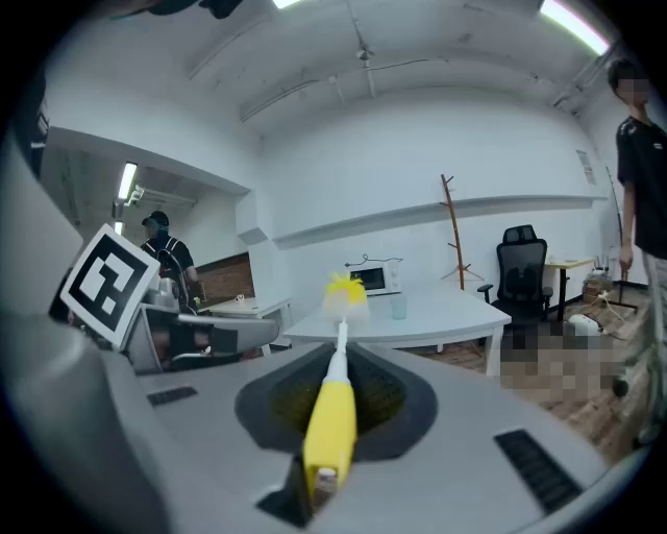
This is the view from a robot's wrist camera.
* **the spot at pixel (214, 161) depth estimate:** 121 cm
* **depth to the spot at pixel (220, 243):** 225 cm
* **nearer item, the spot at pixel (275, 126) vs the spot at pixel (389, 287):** the spot at pixel (389, 287)
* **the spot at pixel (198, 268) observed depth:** 262 cm
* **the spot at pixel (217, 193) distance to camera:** 227 cm
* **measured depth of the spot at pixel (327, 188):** 160 cm
